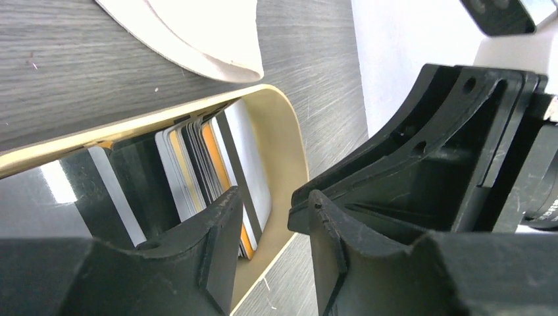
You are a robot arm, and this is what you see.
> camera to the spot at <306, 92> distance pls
Roughly 31.2 centimetres.
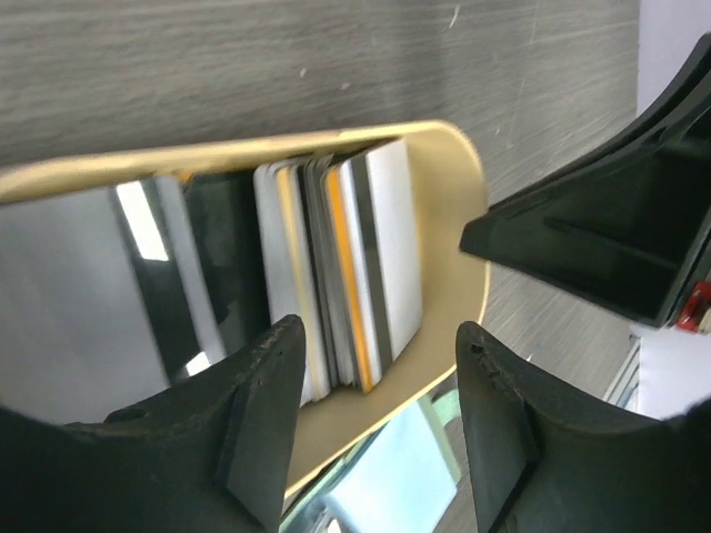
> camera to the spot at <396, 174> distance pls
Roughly 17.8 centimetres.
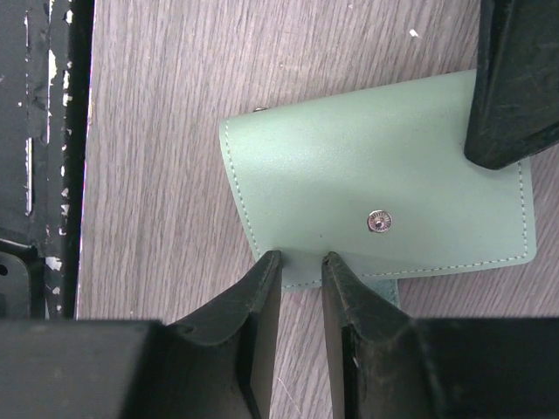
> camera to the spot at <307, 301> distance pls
Roughly 17.9 centimetres.
